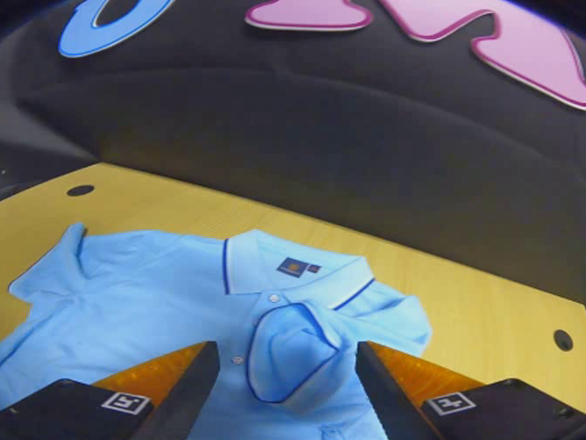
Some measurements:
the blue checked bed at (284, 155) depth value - Not in frame
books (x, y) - Books not found
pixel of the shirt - (137, 310)
